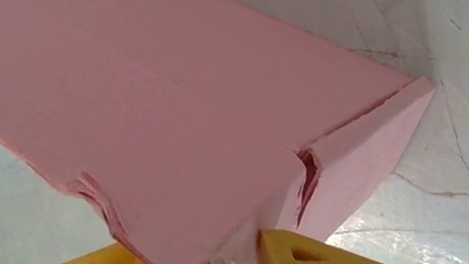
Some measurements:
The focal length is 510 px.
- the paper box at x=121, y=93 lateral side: Left.
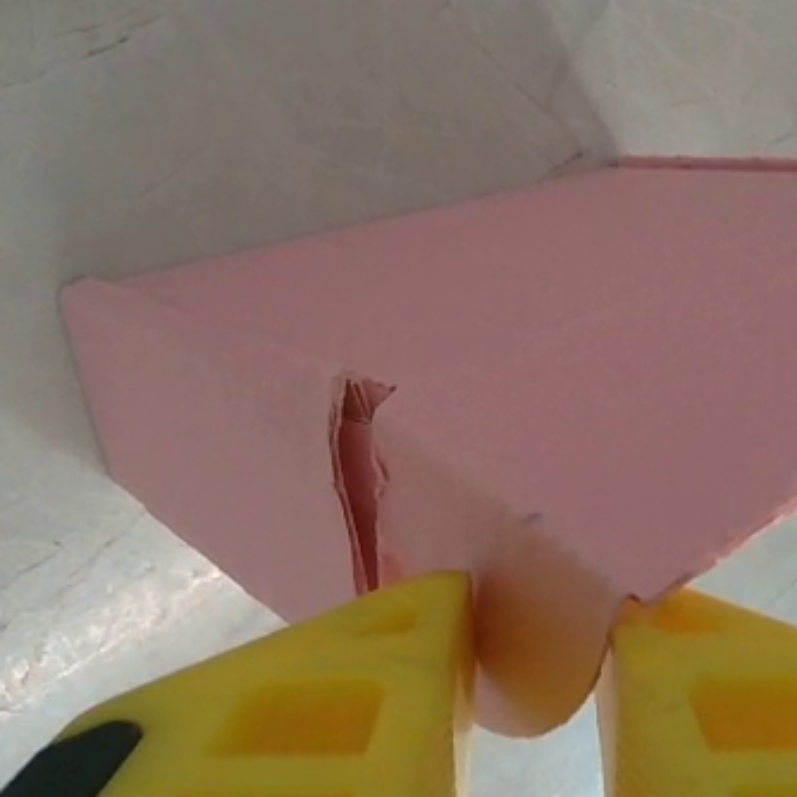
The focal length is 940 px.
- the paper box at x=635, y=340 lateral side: Right.
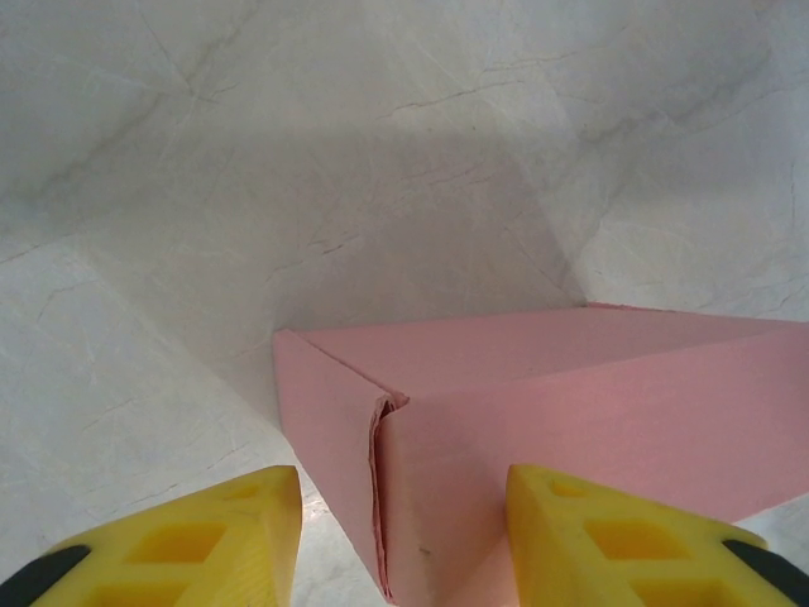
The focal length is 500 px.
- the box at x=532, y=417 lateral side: Right.
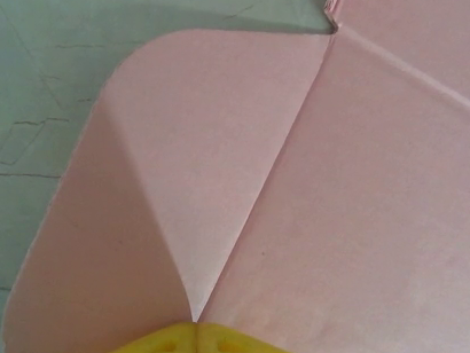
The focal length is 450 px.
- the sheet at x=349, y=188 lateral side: Right.
